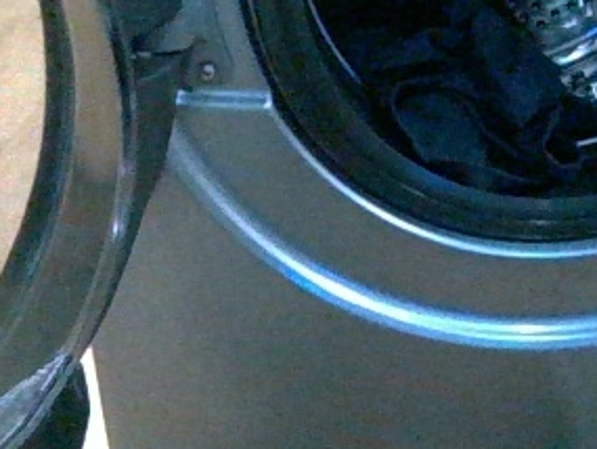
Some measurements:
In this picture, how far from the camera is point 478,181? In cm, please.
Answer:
58.6 cm
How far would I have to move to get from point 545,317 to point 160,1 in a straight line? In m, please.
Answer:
0.329 m
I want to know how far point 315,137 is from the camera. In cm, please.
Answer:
52.9 cm
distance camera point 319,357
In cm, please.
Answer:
59.5 cm
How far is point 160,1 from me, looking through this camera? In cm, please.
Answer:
44.0 cm
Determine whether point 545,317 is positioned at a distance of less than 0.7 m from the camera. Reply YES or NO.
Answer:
YES
